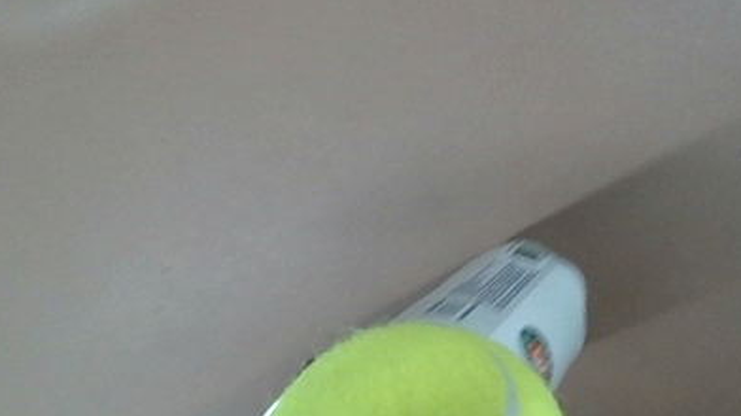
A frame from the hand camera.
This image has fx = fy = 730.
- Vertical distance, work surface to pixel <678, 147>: 0.0 cm
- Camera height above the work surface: 39.4 cm
